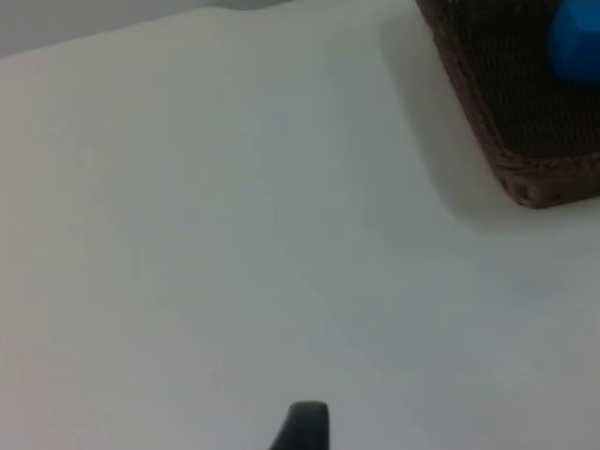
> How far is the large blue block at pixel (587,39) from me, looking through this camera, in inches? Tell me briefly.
22.6 in, roughly.
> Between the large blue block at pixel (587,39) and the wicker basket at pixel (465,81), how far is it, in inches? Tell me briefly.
Roughly 4.8 in.
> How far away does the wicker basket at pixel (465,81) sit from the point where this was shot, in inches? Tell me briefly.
I'd estimate 20.9 in.
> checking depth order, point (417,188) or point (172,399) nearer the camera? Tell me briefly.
Pretty sure it's point (172,399).
